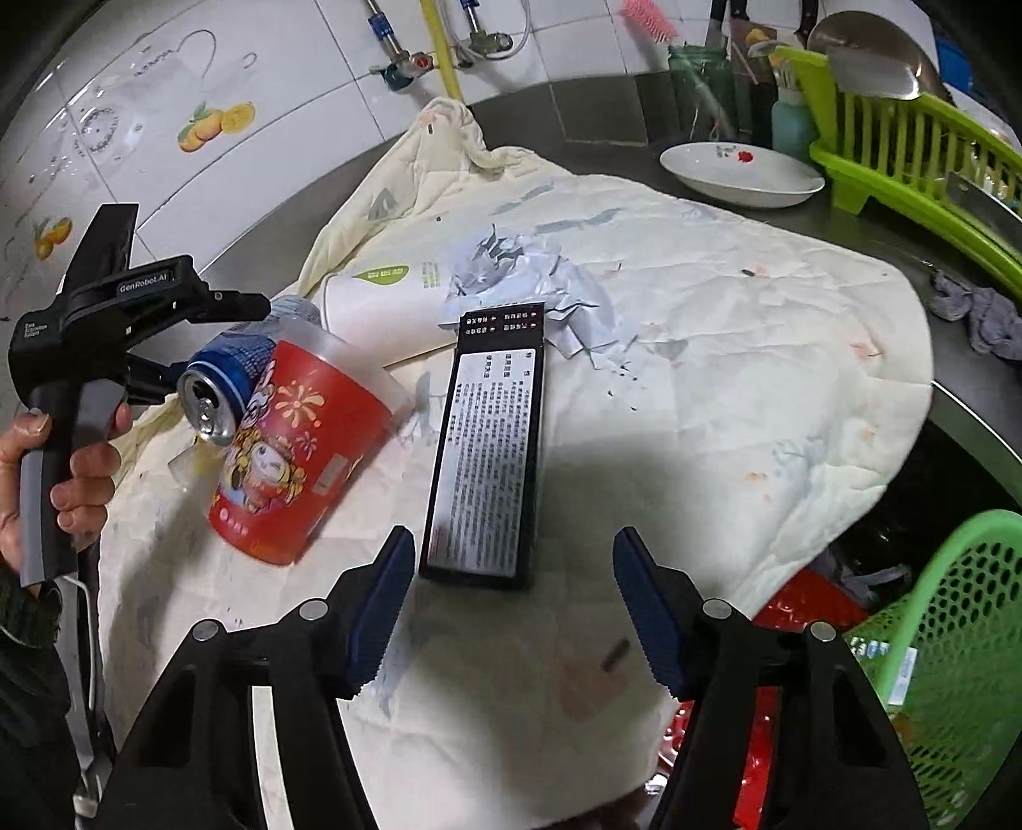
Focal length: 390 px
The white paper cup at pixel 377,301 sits 208 mm from the camera.
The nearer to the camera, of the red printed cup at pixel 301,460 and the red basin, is the red printed cup.
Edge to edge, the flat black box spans 43 mm.
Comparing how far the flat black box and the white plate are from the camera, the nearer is the flat black box.
